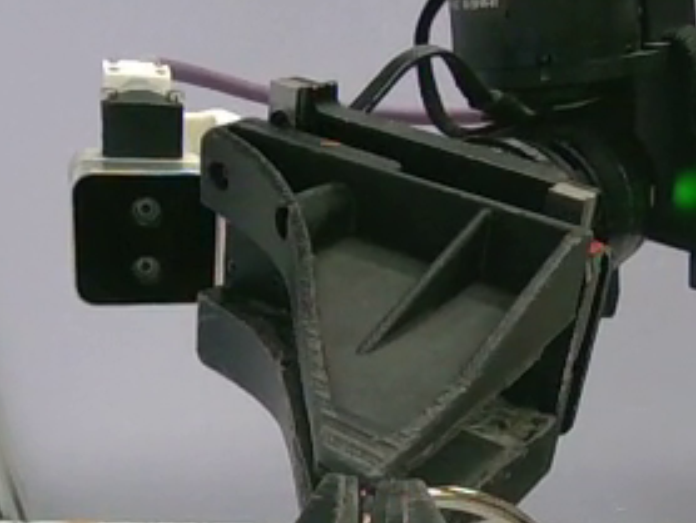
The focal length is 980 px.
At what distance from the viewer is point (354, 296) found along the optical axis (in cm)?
20.2

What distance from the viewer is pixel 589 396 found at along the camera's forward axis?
781mm

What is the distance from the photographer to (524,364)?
185 mm

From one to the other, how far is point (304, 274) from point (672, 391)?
2.054 ft

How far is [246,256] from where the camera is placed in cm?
25.3

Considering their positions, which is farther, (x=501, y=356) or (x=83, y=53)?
(x=83, y=53)

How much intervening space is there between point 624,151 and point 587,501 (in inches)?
22.40

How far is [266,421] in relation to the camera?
0.877 metres

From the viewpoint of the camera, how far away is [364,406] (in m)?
0.166

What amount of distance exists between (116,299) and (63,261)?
632 millimetres

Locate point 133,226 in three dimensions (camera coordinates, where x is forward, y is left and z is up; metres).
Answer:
(0.284, 0.061, 0.009)

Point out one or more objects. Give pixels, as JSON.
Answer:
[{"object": "ring", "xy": [527, 519]}]

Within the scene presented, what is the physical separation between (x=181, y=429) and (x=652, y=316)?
0.436m

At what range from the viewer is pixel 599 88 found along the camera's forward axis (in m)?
0.294

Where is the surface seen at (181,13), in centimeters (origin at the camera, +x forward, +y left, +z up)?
(79.7, 13.0, 19.2)

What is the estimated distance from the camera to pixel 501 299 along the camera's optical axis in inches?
8.07

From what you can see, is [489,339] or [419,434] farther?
[489,339]
